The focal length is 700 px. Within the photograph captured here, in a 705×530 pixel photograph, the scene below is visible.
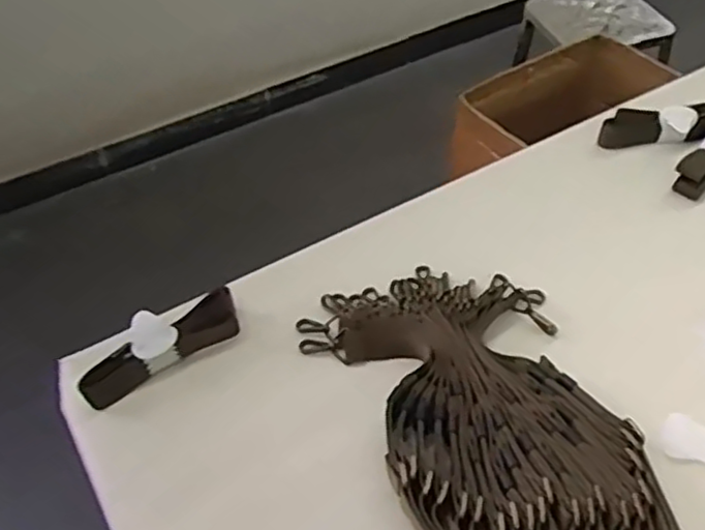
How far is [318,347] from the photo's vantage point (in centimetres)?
81.3

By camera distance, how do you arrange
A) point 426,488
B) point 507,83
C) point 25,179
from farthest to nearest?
point 25,179 > point 507,83 > point 426,488

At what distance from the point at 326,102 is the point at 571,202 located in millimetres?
1728

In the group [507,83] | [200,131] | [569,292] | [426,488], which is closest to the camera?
[426,488]

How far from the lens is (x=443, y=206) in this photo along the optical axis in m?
0.937

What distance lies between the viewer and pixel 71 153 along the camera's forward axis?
2119 mm

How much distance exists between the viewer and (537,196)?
3.163 feet

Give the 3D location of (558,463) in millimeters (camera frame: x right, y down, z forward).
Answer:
(198, 190, 674)

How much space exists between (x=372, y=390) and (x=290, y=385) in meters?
0.094

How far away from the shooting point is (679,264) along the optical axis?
89.8 cm

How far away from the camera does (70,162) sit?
84.67 inches

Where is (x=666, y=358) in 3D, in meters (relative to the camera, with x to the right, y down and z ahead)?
(0.355, 0.106, 0.793)

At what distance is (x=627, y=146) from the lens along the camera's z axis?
1044mm

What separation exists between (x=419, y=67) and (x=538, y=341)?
193.7cm

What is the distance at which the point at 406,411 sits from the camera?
0.724m

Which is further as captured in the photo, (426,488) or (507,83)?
(507,83)

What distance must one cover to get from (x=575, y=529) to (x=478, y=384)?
0.165m

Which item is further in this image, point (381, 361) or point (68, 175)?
point (68, 175)

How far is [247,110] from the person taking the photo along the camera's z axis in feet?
8.244

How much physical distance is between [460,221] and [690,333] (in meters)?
0.305

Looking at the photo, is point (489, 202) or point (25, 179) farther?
point (25, 179)

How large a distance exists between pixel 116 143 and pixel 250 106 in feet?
1.663

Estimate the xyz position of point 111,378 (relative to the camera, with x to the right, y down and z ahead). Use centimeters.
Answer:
(-26.3, 12.3, 76.3)
